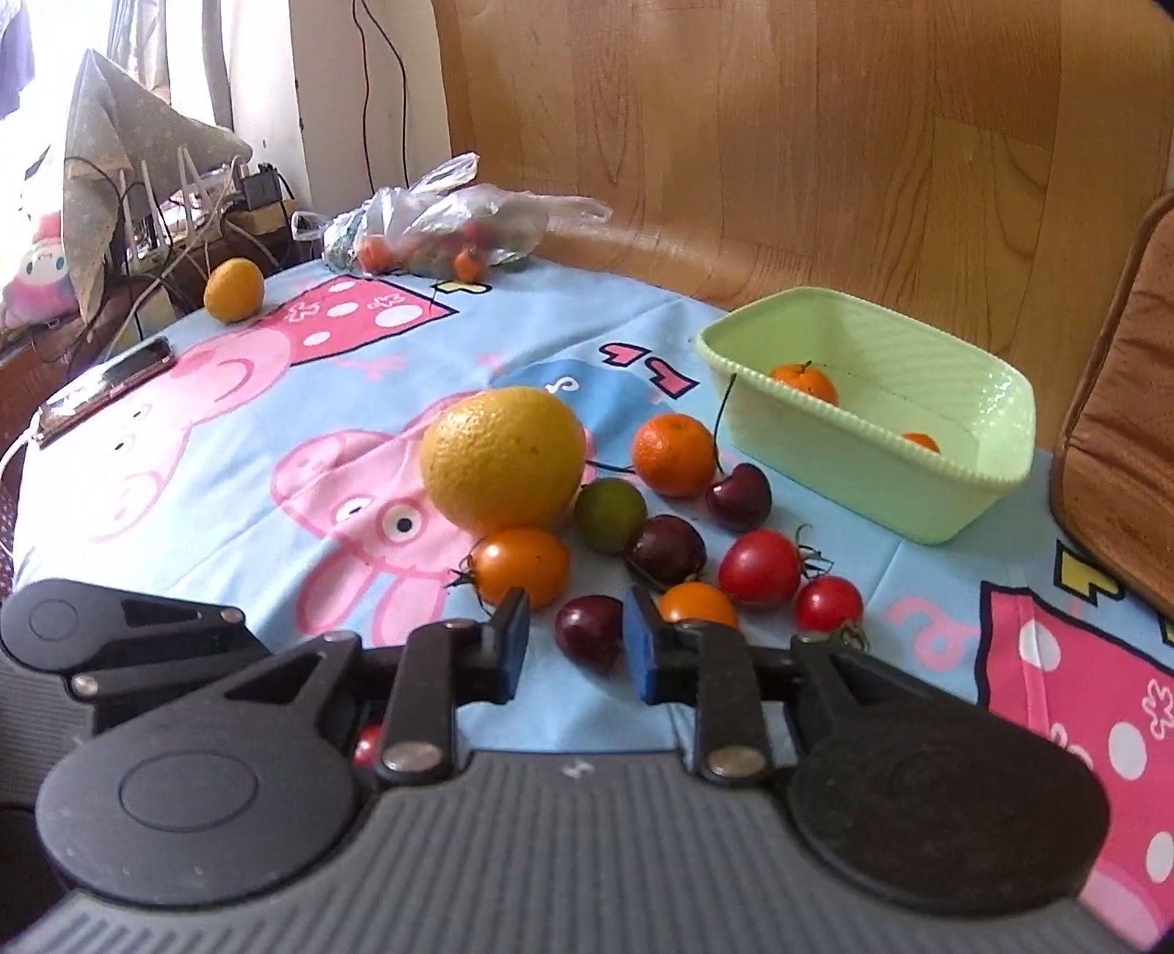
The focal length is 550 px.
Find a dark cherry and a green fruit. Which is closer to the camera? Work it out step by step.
Dark cherry: at (591, 633), depth ≈ 16.9 cm
Green fruit: at (610, 514), depth ≈ 20.8 cm
Depths: 16.9 < 20.8
Closer to the camera: dark cherry
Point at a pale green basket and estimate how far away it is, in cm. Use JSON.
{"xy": [866, 470], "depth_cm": 20.9}
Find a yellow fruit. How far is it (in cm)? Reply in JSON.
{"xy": [233, 288], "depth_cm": 43.4}
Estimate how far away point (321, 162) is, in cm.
65.3
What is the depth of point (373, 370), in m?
0.35
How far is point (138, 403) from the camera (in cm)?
34.6
